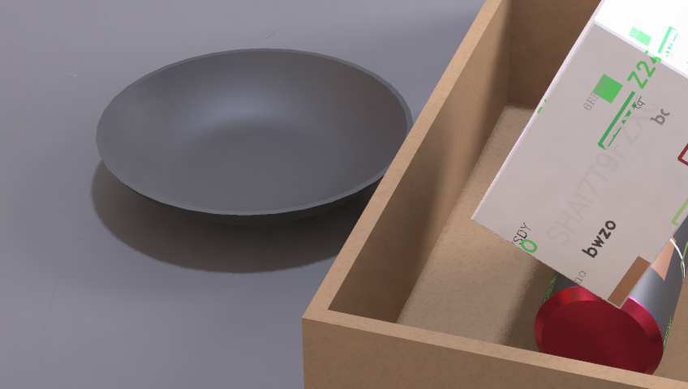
3D dist the bowl near <253, 134> to point <164, 230> (m): 0.088
nearer the camera, point <586, 382> or point <247, 89>: point <586, 382>
the bowl near <253, 134> distance from lens (m): 0.848
measured depth of point <583, 149> (m): 0.594
